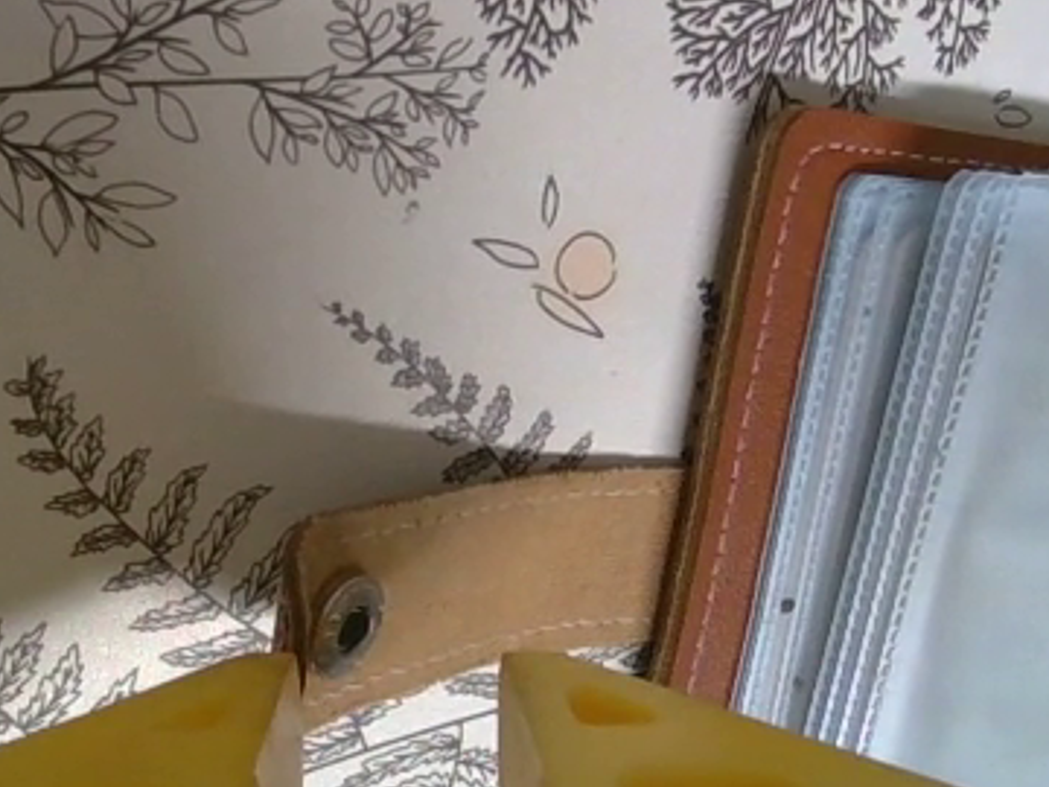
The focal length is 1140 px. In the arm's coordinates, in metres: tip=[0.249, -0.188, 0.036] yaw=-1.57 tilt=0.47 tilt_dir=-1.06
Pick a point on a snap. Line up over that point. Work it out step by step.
Snap: pixel (351, 622)
Spot straight below the gripper: (311, 590)
Error right in the image ~ 0.004 m
Error up in the image ~ -0.005 m
Image right, in the arm's axes = (cos(yaw), sin(yaw)) = (cos(-1.57), sin(-1.57)) = (0.001, -1.000)
Image up, in the arm's axes = (-sin(yaw), cos(yaw)) = (1.000, 0.001)
Move = error right * image right + error up * image up = 0.004 * (0.001, -1.000) + (-0.005) * (1.000, 0.001) = (-0.005, -0.004) m
New position = tip + move = (0.249, -0.188) + (-0.005, -0.004) = (0.244, -0.192) m
Length of the move = sqrt((-0.005)**2 + (-0.004)**2) = 0.006 m
Lined up to begin with (within 0.02 m)? 0.006 < 0.02, so yes
